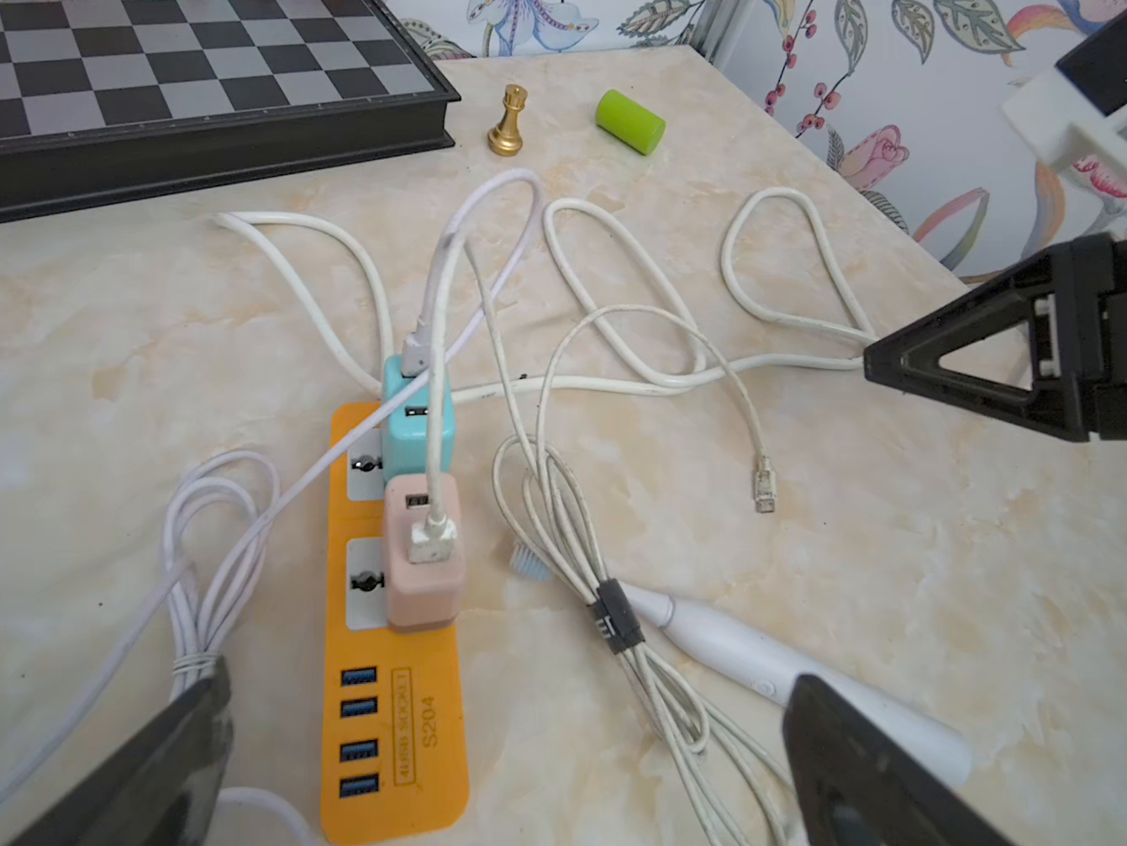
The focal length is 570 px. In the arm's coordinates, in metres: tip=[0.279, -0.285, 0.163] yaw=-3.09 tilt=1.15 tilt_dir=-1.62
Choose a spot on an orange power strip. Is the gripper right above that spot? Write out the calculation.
Orange power strip: pixel (393, 737)
Where the gripper would land: (431, 787)
Gap right in the image: about -0.014 m
Gap up in the image: about 0.014 m
Image right, in the arm's axes = (cos(yaw), sin(yaw)) = (cos(-3.09), sin(-3.09)) = (-0.999, -0.052)
Image up, in the arm's axes = (-sin(yaw), cos(yaw)) = (0.052, -0.999)
Move = gap right * image right + gap up * image up = -0.014 * (-0.999, -0.052) + 0.014 * (0.052, -0.999) = (0.015, -0.013) m
New position = tip + move = (0.279, -0.285) + (0.015, -0.013) = (0.294, -0.298) m
Length of the move = sqrt(0.015^2 + (-0.013)^2) = 0.01985 m
Lined up (within 0.02 m)? 0.01985 < 0.02, so yes
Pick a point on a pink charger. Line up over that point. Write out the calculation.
Pink charger: pixel (423, 572)
Where the gripper would land: (431, 787)
Gap right in the image: about -0.011 m
Gap up in the image: about 0.052 m
Image right, in the arm's axes = (cos(yaw), sin(yaw)) = (cos(-3.09), sin(-3.09)) = (-0.999, -0.052)
Image up, in the arm's axes = (-sin(yaw), cos(yaw)) = (0.052, -0.999)
Move = gap right * image right + gap up * image up = -0.011 * (-0.999, -0.052) + 0.052 * (0.052, -0.999) = (0.014, -0.051) m
New position = tip + move = (0.279, -0.285) + (0.014, -0.051) = (0.293, -0.336) m
Length of the move = sqrt(0.014^2 + (-0.051)^2) = 0.053 m
Lined up to begin with (within 0.02 m)? 0.053 >= 0.02, so no
